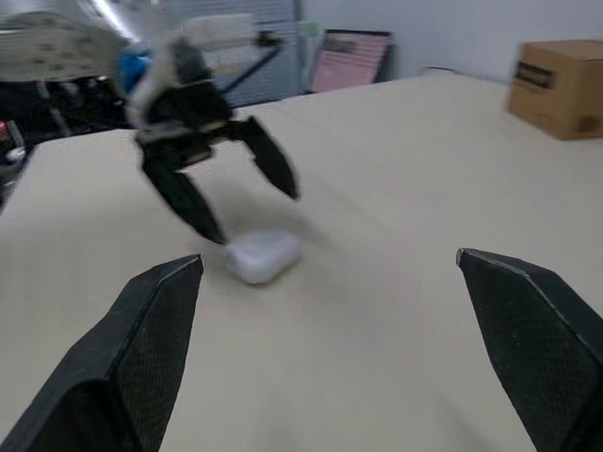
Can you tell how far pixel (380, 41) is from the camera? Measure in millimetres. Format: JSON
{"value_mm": 948}
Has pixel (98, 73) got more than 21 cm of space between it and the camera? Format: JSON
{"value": true}
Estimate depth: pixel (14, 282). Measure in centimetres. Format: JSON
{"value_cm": 28.4}
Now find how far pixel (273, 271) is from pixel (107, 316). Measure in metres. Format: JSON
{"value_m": 0.197}
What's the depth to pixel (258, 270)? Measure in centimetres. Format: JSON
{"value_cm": 25.6}
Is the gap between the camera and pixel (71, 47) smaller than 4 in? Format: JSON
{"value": false}
